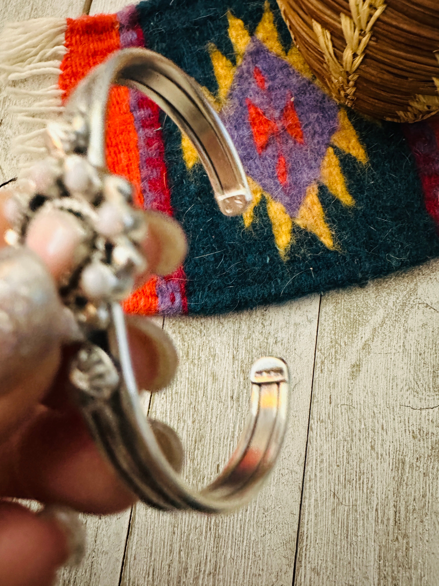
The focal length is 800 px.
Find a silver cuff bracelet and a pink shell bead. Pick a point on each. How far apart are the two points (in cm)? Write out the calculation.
Silver cuff bracelet: pixel (118, 281), depth ≈ 10.3 cm
Pink shell bead: pixel (55, 239), depth ≈ 10.3 cm
Difference across the image ≈ 1.0 cm
Depth difference = 10.3 - 10.3 = 0.0 cm
Distance = √(difference across the image² + depth difference²) = √(1.0² + 0.0²) = 1.0 cm
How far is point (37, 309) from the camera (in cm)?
9.7
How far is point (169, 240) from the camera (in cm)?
12.5
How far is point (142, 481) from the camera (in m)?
0.109
